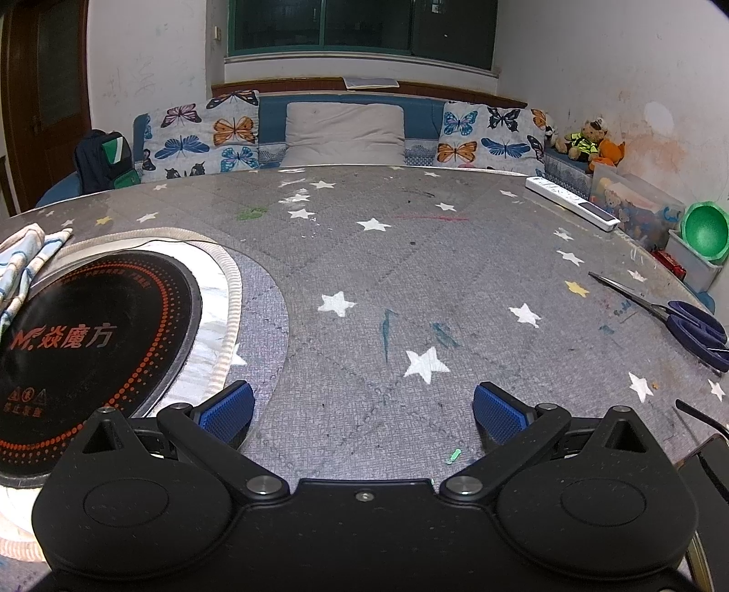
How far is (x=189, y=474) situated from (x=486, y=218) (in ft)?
1.19

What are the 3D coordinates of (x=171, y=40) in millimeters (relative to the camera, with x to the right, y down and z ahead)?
(-1076, -1458, 1224)

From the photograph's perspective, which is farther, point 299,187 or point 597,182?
point 597,182

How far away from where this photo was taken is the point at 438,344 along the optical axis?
189 mm

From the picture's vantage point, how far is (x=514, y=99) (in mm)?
2029

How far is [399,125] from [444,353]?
5.505 feet

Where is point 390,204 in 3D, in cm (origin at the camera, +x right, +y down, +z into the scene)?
(2.6, -10.7, 35.5)

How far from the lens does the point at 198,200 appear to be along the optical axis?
1.165 ft

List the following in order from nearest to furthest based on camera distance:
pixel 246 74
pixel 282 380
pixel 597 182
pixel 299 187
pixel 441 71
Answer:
pixel 282 380 < pixel 299 187 < pixel 597 182 < pixel 246 74 < pixel 441 71

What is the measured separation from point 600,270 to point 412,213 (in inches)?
8.01

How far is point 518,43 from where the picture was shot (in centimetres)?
178.1

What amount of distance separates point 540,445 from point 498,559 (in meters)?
0.04

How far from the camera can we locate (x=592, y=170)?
1.30 meters

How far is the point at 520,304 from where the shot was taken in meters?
0.22

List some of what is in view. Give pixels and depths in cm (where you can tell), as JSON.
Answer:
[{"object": "white power strip", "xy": [572, 203], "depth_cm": 40.8}, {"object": "garment", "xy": [22, 263]}, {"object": "round black induction plate", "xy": [86, 346], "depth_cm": 17.2}]

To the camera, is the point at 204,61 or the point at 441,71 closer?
the point at 204,61

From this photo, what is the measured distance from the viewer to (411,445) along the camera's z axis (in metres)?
0.14

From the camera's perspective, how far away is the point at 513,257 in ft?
0.92
